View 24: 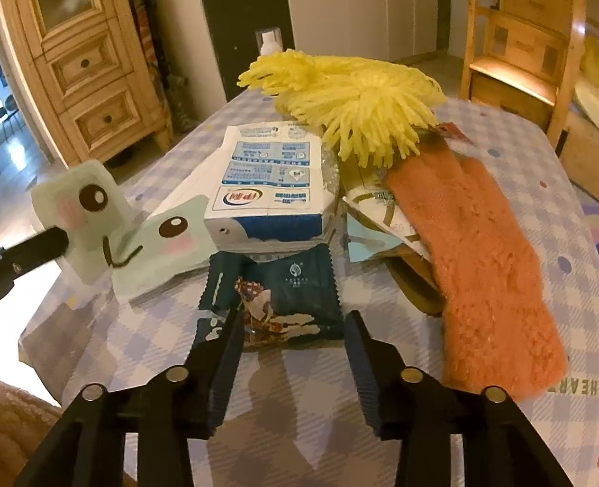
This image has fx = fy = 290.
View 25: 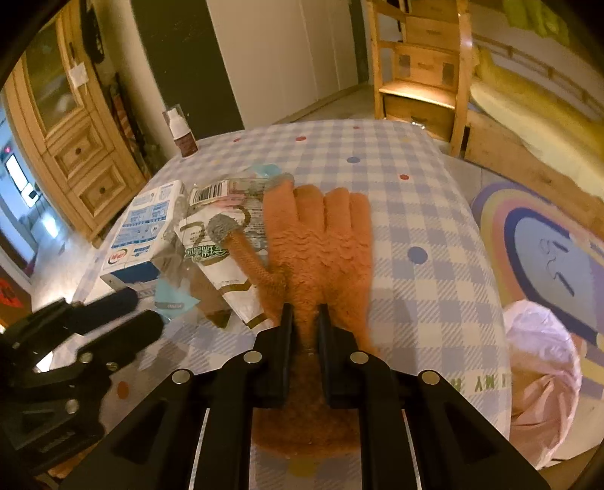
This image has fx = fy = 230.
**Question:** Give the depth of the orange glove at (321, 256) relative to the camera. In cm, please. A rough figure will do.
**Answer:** 13

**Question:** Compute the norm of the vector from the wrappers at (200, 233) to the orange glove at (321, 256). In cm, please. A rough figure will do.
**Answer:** 9

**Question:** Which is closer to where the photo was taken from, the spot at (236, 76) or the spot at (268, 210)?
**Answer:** spot at (268, 210)

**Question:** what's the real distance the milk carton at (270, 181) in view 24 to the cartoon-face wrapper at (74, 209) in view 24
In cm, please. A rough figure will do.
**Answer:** 13

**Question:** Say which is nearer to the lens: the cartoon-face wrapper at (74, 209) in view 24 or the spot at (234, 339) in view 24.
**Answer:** spot at (234, 339) in view 24

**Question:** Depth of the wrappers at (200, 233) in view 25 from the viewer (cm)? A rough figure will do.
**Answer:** 15

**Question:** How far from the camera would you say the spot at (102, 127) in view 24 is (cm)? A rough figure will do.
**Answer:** 85

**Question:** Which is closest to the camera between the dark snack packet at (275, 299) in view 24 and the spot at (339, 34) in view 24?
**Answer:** dark snack packet at (275, 299) in view 24

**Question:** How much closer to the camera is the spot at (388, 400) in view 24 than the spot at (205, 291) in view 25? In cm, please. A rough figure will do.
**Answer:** 6

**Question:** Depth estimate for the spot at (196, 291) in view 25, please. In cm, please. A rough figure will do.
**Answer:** 13

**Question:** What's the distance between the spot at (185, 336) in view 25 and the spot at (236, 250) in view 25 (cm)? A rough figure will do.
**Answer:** 7

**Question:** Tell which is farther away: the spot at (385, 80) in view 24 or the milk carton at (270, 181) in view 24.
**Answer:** milk carton at (270, 181) in view 24

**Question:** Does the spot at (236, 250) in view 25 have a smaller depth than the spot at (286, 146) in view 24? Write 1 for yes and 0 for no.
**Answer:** 1

